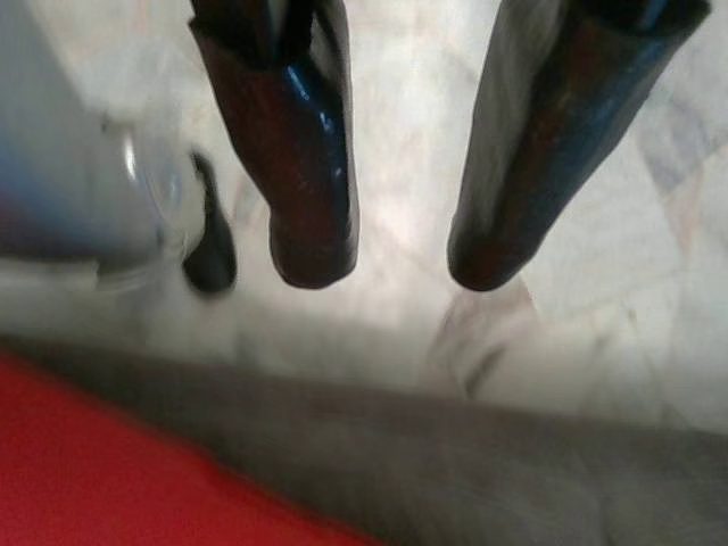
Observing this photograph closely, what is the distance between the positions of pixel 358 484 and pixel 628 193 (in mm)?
673

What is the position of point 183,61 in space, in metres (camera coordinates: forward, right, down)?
(0.576, -0.237, -0.279)

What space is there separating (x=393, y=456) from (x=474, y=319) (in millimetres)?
423

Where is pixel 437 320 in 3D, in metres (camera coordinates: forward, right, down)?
(0.662, 0.104, 0.063)

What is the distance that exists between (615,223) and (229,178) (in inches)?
23.39

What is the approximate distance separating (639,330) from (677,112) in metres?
0.364

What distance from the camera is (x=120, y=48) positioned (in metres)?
0.561

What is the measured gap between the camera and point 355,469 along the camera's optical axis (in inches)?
10.27

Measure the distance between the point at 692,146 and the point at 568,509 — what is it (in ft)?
2.324

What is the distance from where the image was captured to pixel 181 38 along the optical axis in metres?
0.573

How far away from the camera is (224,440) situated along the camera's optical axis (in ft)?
0.825

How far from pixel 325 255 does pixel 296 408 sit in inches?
9.02

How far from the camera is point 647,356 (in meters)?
0.750

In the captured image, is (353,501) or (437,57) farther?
(437,57)

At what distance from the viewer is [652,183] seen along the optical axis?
0.722m

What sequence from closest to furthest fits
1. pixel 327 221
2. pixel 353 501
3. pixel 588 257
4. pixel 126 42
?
pixel 327 221 < pixel 353 501 < pixel 126 42 < pixel 588 257

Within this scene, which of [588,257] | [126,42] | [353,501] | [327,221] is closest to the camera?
[327,221]

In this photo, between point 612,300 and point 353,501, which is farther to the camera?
point 612,300

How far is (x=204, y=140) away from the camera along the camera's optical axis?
1.927 ft

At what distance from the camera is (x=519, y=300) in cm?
68.5

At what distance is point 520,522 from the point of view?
0.276m

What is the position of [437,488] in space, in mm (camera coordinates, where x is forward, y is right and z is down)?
(270, 43, 128)

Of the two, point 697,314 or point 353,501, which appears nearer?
point 353,501
